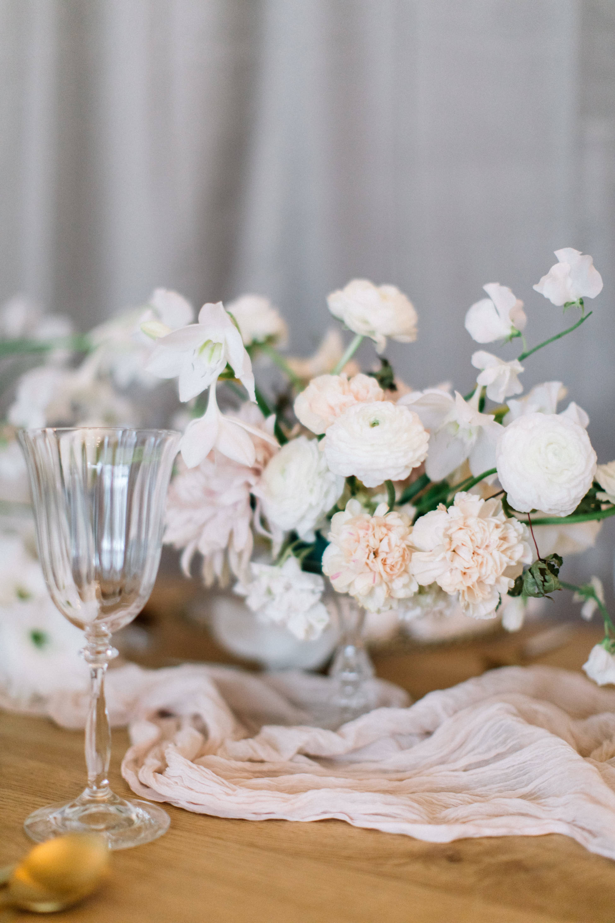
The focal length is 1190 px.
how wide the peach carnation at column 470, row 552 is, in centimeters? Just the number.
5.3

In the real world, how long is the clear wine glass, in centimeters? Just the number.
19.3

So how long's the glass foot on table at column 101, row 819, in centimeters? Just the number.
6.5

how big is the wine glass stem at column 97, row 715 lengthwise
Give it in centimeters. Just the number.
7.8

